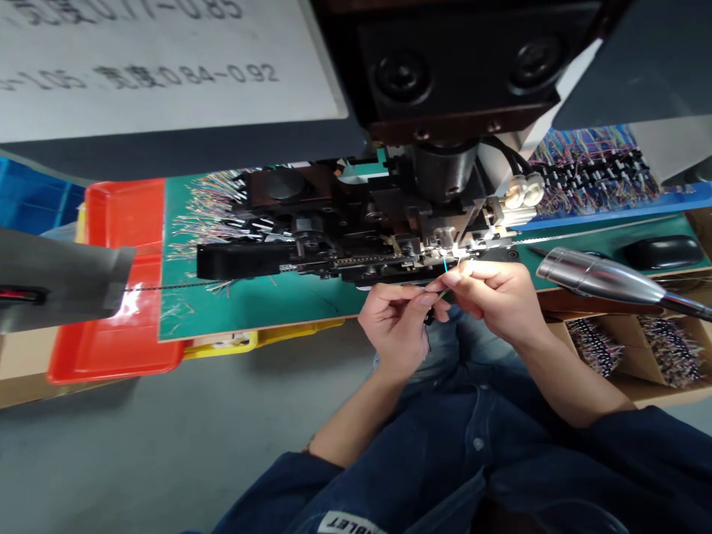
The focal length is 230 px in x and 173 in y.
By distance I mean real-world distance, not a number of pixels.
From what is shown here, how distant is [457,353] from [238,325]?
362 millimetres

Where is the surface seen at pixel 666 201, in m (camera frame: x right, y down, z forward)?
(0.458, -0.134, 0.233)

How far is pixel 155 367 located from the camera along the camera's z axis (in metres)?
0.609

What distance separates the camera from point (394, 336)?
0.232 m

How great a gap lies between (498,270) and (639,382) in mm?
1176

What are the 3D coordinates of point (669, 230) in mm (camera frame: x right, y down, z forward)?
(466, -75, 233)

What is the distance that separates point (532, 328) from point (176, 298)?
487mm

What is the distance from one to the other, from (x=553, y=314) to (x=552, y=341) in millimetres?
704

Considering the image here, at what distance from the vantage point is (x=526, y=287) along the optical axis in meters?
0.180

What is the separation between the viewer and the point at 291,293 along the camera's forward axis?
382mm

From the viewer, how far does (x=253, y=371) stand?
4.085 ft

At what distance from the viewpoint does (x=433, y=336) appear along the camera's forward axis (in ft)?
1.248

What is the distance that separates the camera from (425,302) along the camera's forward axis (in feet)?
0.690

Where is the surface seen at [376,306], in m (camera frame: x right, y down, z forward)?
(0.021, 0.052, 0.235)

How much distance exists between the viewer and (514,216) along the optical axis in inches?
6.94

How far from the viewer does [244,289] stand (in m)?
0.406
